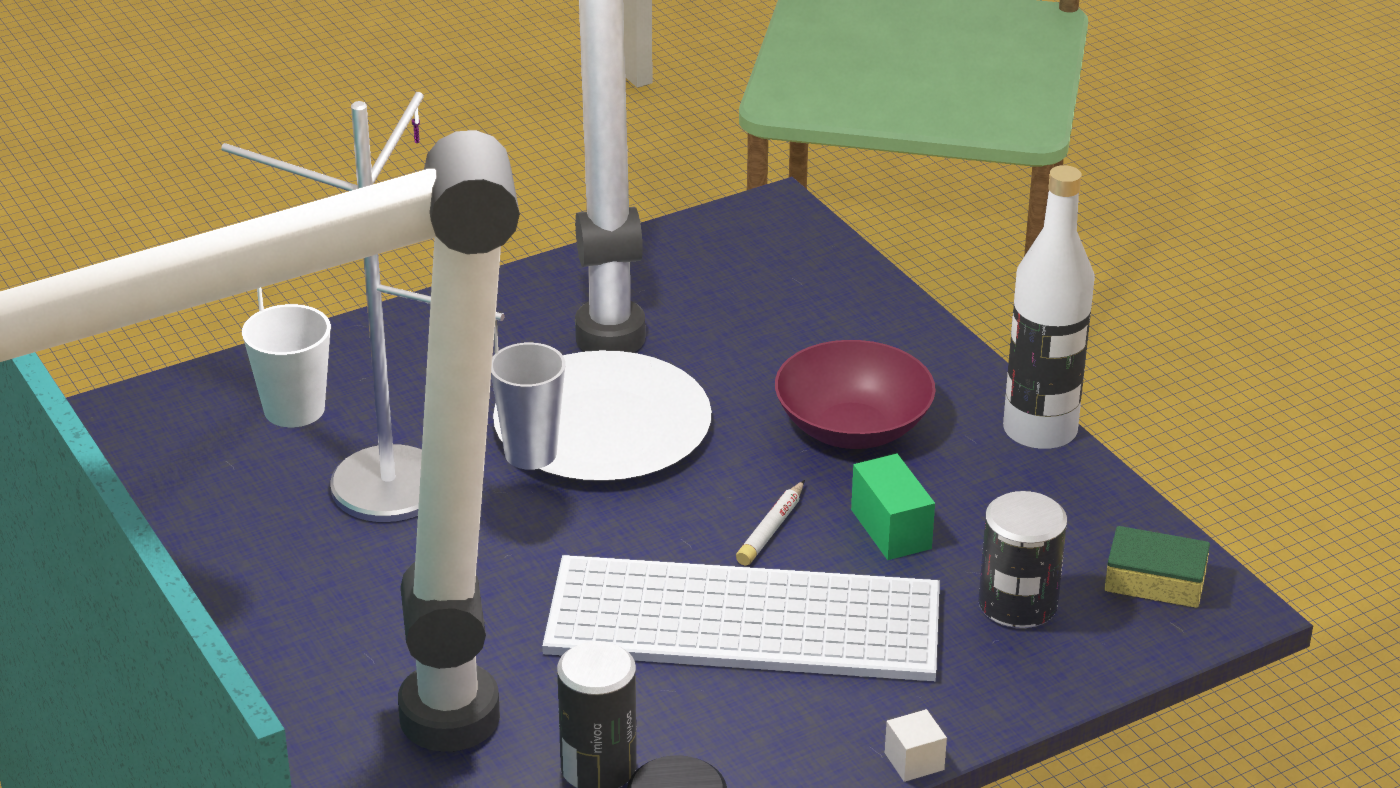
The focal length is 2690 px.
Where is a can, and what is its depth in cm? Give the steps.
Position in the image: (597, 715)
Edges: (559, 715), (635, 714)
Size in the image = √((635 - 559)² + (715 - 714)²) = 76 px
True size ≈ 6.5 cm
Distance from the camera = focal length · true size / size in the image = 2690 · 6.5 / 76 = 230.1 cm
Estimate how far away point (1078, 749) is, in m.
3.255
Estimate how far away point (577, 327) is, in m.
2.839
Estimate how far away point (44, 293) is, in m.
2.054
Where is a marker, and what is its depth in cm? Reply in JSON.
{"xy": [769, 525], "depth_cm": 259.1}
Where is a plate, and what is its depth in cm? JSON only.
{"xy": [625, 416], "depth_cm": 275.1}
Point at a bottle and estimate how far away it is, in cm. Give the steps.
Position in the image: (1050, 325)
Edges: (1014, 302), (1090, 310)
Size in the image = √((1090 - 1014)² + (310 - 302)²) = 76 px
True size ≈ 7.4 cm
Distance from the camera = focal length · true size / size in the image = 2690 · 7.4 / 76 = 261.9 cm
